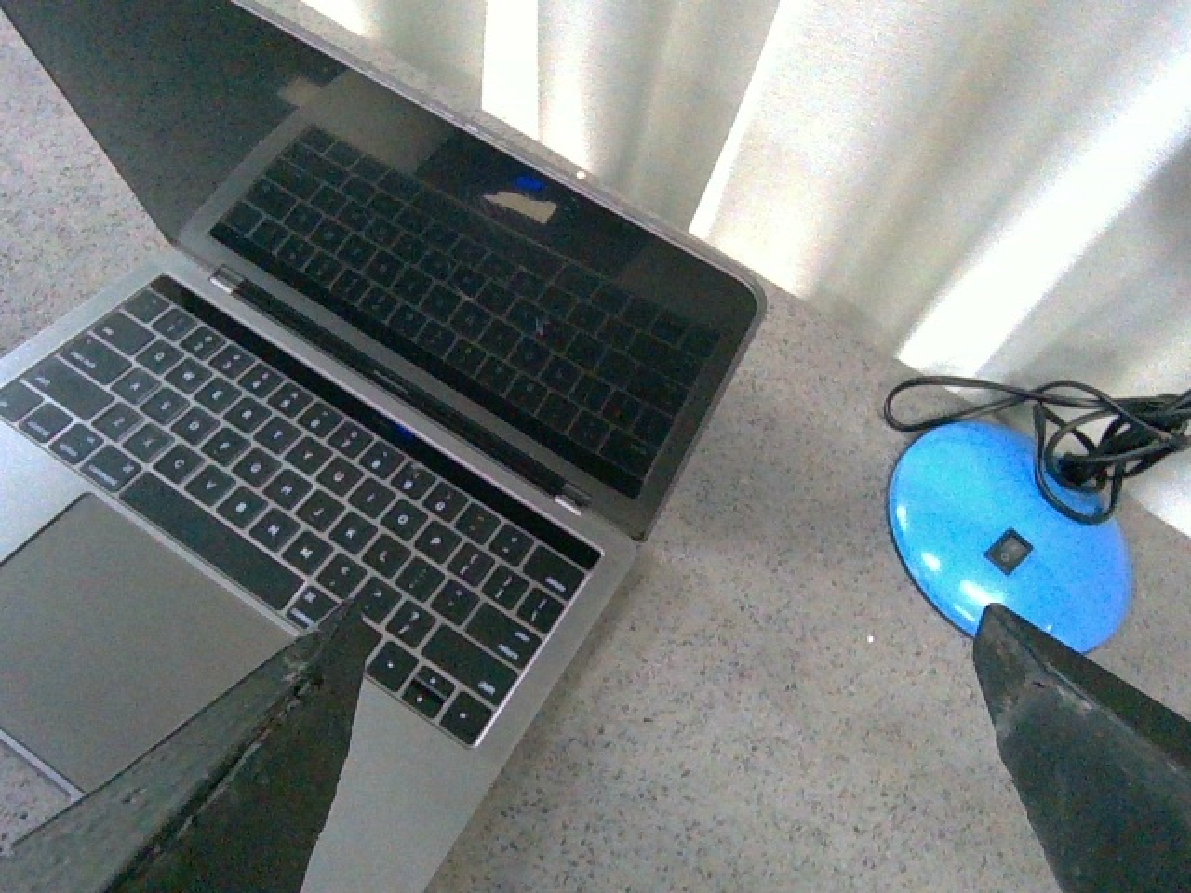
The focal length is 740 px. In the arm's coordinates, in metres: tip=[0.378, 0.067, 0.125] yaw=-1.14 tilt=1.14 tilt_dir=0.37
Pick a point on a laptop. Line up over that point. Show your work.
Laptop: at (412, 380)
Where the gripper would land: (519, 849)
Gap right in the image ≈ -0.067 m
Gap up in the image ≈ 0.184 m
Image right, in the arm's axes = (cos(yaw), sin(yaw)) = (cos(-1.14), sin(-1.14)) = (0.418, -0.909)
Image up, in the arm's axes = (-sin(yaw), cos(yaw)) = (0.909, 0.418)
Move = gap right × image right + gap up × image up = -0.067 × (0.418, -0.909) + 0.184 × (0.909, 0.418) = (0.139, 0.138) m
New position = tip + move = (0.378, 0.067) + (0.139, 0.138) = (0.517, 0.205) m
Length of the move = √(0.139² + 0.138²) = 0.196 m
Lined up before the move (within 0.02 m)? 0.196 ≥ 0.02, so no
